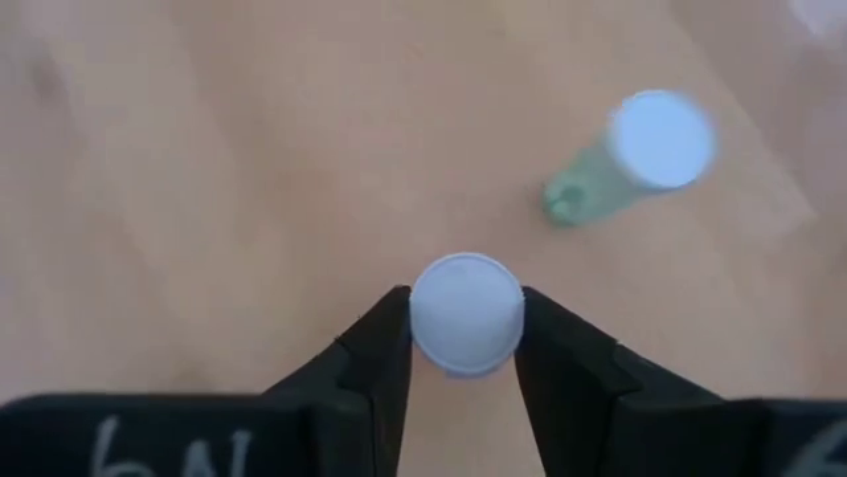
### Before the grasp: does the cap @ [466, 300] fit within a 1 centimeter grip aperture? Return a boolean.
False

